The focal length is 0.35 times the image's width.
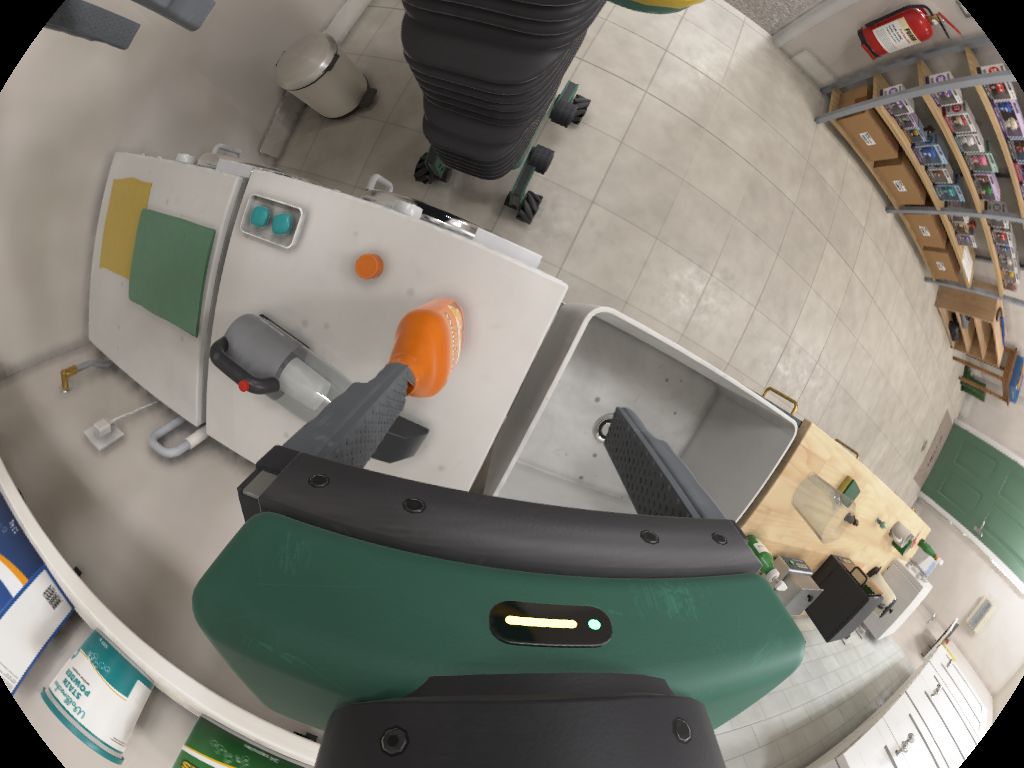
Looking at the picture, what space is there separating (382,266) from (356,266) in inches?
1.58

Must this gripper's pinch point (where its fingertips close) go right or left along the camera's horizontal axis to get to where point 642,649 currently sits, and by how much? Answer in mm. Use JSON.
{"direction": "right", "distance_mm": 20}

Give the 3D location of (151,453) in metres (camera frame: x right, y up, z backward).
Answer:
(-0.775, -0.149, -0.470)

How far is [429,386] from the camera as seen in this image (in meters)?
0.35

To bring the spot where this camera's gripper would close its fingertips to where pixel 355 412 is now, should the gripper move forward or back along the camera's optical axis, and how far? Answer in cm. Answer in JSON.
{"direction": "back", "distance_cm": 6.9}

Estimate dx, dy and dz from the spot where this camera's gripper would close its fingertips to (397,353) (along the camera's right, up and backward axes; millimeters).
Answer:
(-107, 41, -135)

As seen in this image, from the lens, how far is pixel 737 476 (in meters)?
0.72

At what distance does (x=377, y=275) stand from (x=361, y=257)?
38 millimetres

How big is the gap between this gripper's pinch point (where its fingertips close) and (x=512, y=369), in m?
0.37

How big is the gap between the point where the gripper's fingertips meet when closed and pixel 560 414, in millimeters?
734

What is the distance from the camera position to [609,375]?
2.865 feet

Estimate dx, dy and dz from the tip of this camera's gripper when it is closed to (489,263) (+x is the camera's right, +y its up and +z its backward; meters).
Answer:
(-0.032, 0.189, -0.315)

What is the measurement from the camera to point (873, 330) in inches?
54.21

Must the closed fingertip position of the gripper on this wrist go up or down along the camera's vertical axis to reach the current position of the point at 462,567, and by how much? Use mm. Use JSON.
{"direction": "down", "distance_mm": 18}

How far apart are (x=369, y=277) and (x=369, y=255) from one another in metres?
0.03

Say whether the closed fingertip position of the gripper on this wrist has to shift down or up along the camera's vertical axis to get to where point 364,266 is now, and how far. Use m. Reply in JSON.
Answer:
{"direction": "up", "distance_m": 0.185}

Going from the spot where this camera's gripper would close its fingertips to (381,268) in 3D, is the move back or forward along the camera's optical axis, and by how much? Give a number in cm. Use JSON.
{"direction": "forward", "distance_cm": 30.5}

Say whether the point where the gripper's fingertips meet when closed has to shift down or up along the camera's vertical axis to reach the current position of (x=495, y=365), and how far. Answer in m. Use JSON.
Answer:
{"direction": "up", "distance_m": 0.041}

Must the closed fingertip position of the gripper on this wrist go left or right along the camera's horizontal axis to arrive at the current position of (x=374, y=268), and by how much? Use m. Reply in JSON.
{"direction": "left", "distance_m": 0.201}

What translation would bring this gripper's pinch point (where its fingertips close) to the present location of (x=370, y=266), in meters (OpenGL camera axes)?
(-0.207, 0.185, -0.289)
